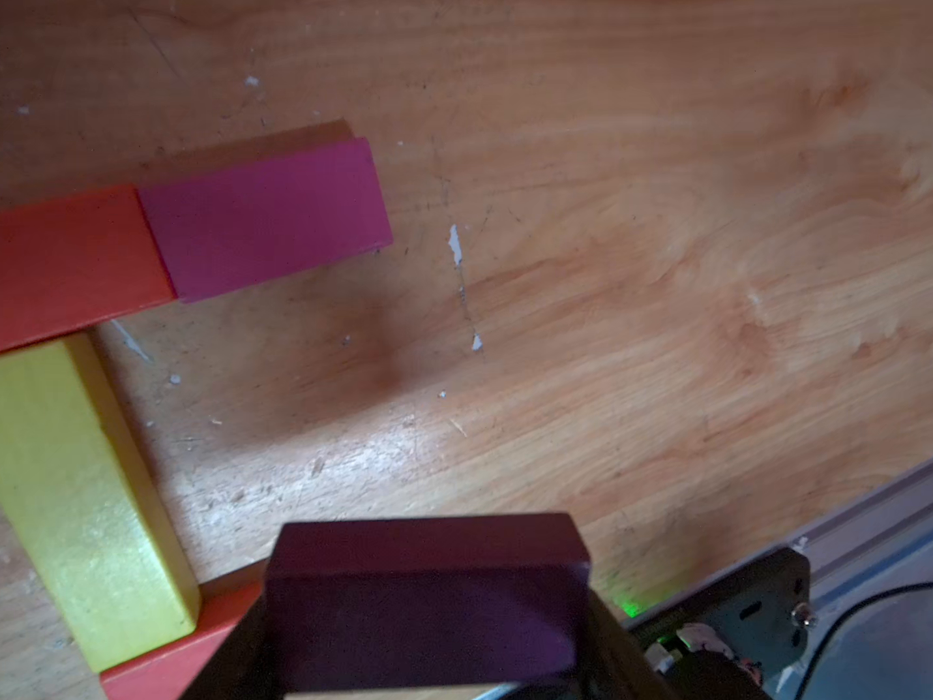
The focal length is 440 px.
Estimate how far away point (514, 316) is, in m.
0.162
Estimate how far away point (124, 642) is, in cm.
12.9
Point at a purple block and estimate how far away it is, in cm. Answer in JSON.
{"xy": [426, 595], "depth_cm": 7.6}
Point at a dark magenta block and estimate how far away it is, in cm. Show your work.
Location: (261, 218)
Edge pixels: (157, 247), (379, 186)
Apparent size = sqrt((379 - 157)^2 + (247 - 186)^2) = 230 px
True size: about 6.0 cm
Distance from the camera = focal length * true size / apparent size = 440 * 6.0 / 230 = 11.5 cm
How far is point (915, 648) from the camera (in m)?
0.307
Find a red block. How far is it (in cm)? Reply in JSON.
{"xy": [159, 683], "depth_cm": 13.3}
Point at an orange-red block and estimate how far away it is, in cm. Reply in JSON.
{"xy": [12, 274], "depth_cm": 10.5}
